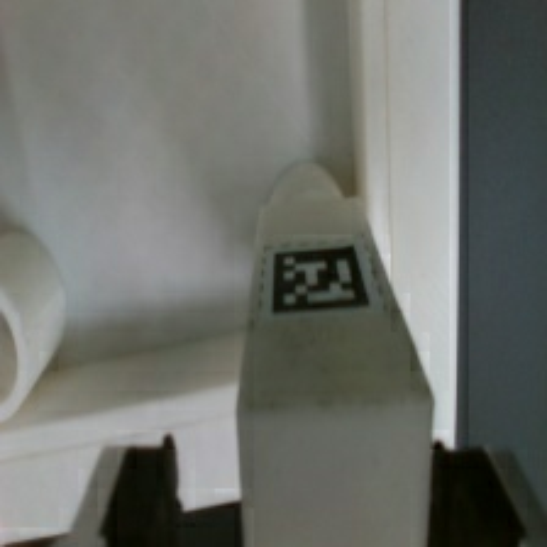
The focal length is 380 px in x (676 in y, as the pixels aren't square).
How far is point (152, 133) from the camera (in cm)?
14.3
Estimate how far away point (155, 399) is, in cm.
13.8
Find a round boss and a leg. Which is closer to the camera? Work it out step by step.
Round boss: pixel (20, 318), depth ≈ 13.0 cm
Leg: pixel (330, 391), depth ≈ 6.4 cm
Comparison: 6.4 < 13.0
Closer: leg
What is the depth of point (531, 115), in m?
0.14
